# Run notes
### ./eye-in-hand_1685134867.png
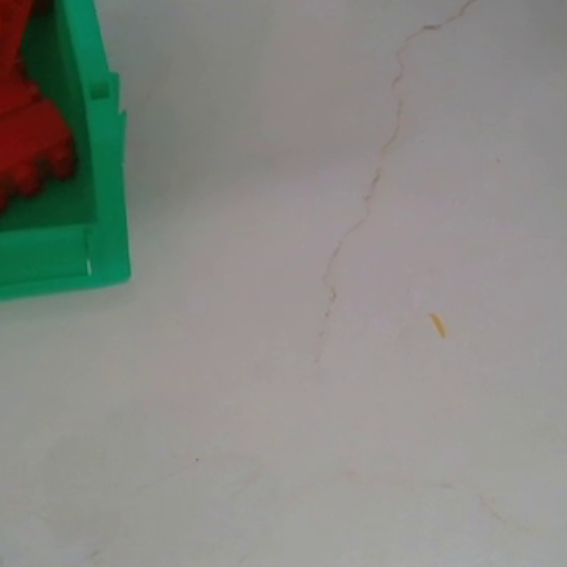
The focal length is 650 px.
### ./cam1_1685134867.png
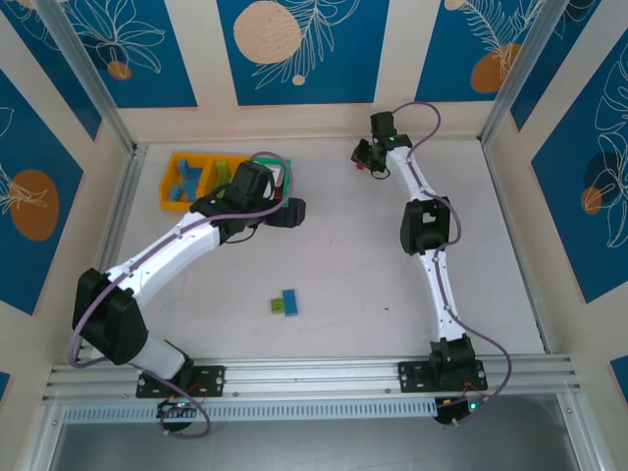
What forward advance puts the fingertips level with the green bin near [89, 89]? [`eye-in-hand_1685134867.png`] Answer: 5.8 inches.
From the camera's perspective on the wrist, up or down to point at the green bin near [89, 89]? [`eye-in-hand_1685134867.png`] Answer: Shift up, then it points at the green bin near [89, 89].
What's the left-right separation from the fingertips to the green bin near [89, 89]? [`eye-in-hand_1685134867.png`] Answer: Maybe 2.7 inches left.
